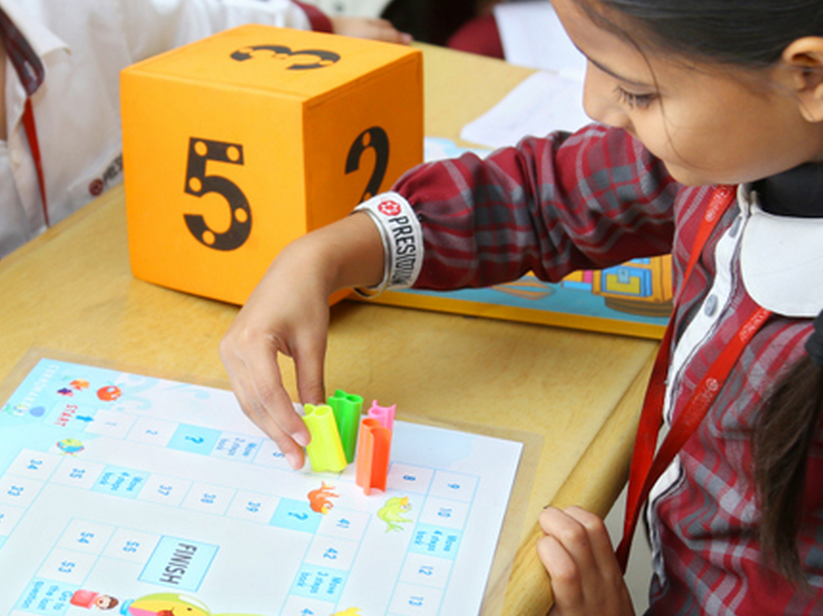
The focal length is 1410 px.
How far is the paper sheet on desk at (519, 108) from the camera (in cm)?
149.2
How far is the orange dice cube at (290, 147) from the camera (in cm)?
114.2
